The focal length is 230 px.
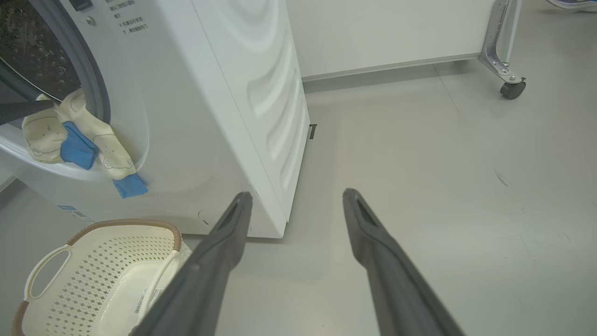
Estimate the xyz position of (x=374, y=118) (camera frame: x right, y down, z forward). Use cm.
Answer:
(23.6, -15.1, 72.1)

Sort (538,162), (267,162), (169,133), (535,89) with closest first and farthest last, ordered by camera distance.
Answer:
(169,133) < (267,162) < (538,162) < (535,89)

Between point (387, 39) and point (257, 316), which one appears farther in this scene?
point (387, 39)

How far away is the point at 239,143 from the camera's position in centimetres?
31.6

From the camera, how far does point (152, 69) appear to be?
9.19 inches

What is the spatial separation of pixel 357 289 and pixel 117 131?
1.523ft

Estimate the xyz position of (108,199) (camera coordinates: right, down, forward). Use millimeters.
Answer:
(-396, 69, 470)

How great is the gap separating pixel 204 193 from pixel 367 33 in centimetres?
67.6

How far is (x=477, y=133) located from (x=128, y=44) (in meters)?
0.721

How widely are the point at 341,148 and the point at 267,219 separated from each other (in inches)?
13.15

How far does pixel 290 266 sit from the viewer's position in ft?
1.509

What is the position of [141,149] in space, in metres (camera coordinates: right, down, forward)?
(-0.238, -0.027, 0.346)

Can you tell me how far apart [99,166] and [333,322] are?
49.3 cm

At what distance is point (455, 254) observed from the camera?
1.324 feet

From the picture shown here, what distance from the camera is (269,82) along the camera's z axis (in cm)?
42.2

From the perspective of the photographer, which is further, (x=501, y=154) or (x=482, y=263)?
(x=501, y=154)

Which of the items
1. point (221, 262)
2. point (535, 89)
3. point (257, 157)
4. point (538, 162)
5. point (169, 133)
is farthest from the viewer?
point (535, 89)

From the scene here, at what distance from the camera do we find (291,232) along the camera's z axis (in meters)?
0.511

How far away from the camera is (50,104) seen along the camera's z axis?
412 mm

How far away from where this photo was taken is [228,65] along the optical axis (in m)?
0.291

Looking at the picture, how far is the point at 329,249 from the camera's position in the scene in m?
0.465

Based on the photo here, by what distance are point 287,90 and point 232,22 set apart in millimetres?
228

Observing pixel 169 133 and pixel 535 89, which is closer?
pixel 169 133
